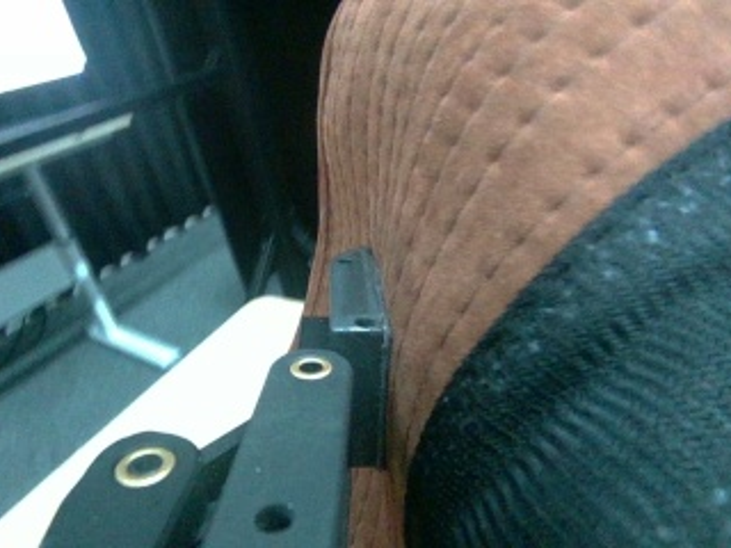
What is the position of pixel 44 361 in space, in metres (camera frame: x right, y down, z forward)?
(-1.122, 0.307, 1.652)

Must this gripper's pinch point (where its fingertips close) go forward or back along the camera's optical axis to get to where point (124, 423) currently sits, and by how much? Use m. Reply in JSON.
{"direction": "forward", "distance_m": 0.331}

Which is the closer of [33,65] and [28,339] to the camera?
[33,65]

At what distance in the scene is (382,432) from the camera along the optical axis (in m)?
0.092

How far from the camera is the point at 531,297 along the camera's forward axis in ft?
0.203

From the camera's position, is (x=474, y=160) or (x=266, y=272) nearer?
(x=474, y=160)

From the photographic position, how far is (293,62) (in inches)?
51.63

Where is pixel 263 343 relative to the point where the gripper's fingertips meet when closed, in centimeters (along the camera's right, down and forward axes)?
(-11.2, 6.7, 41.1)

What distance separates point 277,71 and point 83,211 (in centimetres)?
122.0

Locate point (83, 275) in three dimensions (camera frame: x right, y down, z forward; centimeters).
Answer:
(-92.2, 0.4, 155.6)

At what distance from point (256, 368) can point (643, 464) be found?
46.4cm

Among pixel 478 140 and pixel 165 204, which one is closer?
pixel 478 140

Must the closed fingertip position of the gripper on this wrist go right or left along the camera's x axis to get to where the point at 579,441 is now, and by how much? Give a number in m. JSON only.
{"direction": "right", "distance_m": 0.022}

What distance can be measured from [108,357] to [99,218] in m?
0.747

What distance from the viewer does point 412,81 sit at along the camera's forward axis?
3.41 inches

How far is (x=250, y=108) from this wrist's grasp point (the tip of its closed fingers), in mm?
1270

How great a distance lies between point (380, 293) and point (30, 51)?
1.842 m

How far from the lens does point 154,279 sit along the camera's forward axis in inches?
80.96

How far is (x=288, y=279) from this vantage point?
160.3cm

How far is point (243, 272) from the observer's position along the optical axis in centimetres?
152.5

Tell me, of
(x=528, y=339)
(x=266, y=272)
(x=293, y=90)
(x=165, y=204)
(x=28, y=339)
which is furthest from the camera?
(x=165, y=204)

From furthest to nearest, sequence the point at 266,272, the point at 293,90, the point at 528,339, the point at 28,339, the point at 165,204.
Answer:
the point at 165,204 → the point at 28,339 → the point at 266,272 → the point at 293,90 → the point at 528,339

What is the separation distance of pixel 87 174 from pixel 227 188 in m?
0.979

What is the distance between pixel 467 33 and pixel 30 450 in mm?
1619

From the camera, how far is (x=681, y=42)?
60 millimetres

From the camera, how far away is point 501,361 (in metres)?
0.065

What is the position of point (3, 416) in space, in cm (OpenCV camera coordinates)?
(-110.5, 43.6, 143.2)
